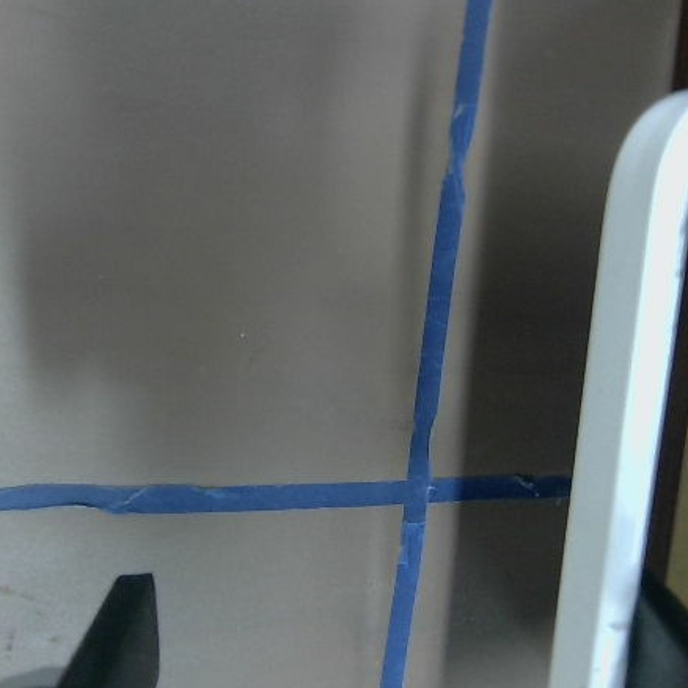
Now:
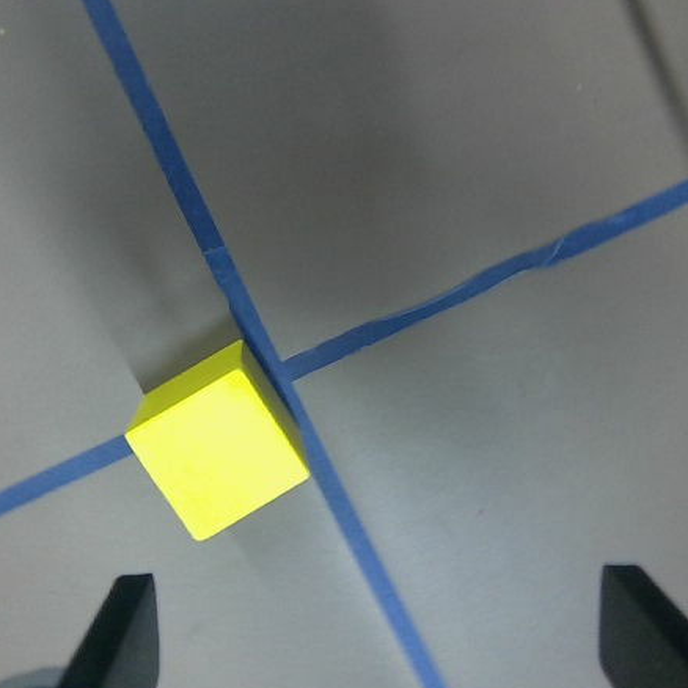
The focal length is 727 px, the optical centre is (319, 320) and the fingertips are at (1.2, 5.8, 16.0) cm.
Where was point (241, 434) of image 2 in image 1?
out of view
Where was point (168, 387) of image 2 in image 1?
out of view
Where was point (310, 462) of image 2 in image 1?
out of view
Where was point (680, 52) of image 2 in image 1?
[367, 355]
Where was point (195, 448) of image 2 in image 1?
out of view
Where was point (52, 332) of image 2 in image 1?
out of view
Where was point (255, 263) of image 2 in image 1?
out of view
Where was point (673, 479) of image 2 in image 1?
out of view
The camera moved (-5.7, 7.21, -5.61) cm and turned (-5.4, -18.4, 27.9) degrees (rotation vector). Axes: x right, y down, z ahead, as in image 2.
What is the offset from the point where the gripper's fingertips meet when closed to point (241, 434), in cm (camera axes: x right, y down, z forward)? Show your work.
Match in image 1: out of view, so can't triangulate
Depth by eye ≈ 26.9 cm
Right of the camera = (x - centre x) * depth / focal length = (241 - 319) * 26.9 / 727 = -2.9 cm
Down from the camera = (y - centre y) * depth / focal length = (434 - 320) * 26.9 / 727 = 4.2 cm
From the fingertips = (right, down, depth) - fingertips = (-2.9, 4.2, 26.9) - (1.2, 5.8, 16.0) = (-4.1, -1.6, 10.9) cm
Would the fingertips close on that exact spot? no
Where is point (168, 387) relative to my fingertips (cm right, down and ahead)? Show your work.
Match in image 1: out of view, so can't triangulate
Depth by eye ≈ 29.9 cm
Right of the camera = (x - centre x) * depth / focal length = (168 - 319) * 29.9 / 727 = -6.2 cm
Down from the camera = (y - centre y) * depth / focal length = (387 - 320) * 29.9 / 727 = 2.8 cm
From the fingertips = (right, down, depth) - fingertips = (-6.2, 2.8, 29.9) - (1.2, 5.8, 16.0) = (-7.4, -3.0, 13.9) cm
Would the fingertips close on that exact spot? no
